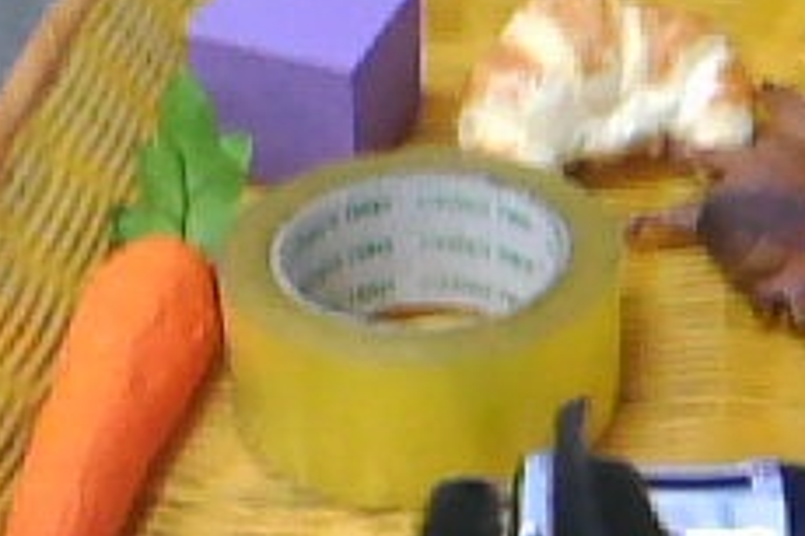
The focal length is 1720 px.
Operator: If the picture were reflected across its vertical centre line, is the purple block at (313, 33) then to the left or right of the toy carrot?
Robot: Left.
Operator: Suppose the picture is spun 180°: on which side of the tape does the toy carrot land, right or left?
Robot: Right.
